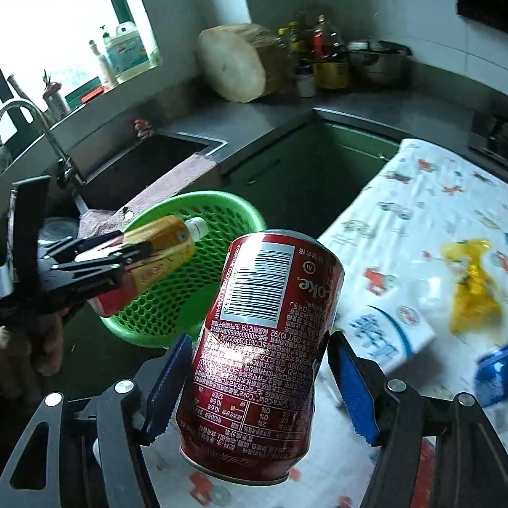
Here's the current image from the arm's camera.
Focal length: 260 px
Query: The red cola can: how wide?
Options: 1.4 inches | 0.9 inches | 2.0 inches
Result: 2.0 inches
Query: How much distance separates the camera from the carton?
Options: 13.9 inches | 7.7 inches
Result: 7.7 inches
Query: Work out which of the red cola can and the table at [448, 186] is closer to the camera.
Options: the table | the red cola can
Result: the red cola can
